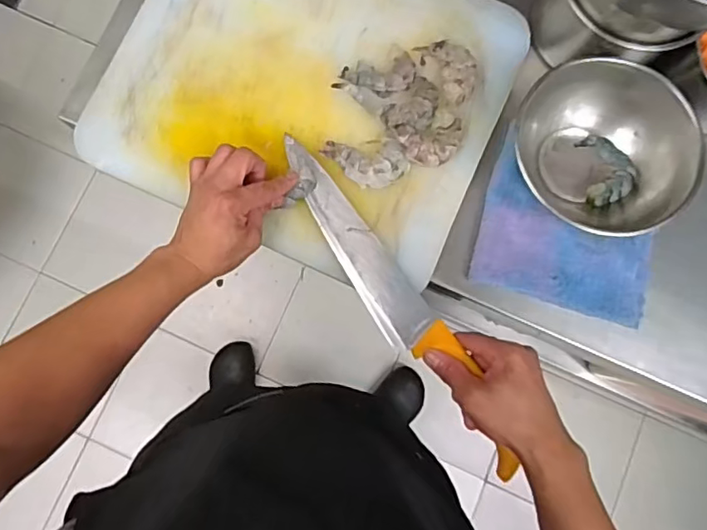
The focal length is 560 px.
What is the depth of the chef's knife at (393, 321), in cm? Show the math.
Edge pixels: (290, 165), (518, 460)
Physical size across the view ~ 35.2 cm
Apparent size = sqrt((518 - 290)**2 + (460 - 165)**2) = 373 px
Depth = focal length * physical size / apparent size = 560 * 35.2 / 373 = 52.8 cm
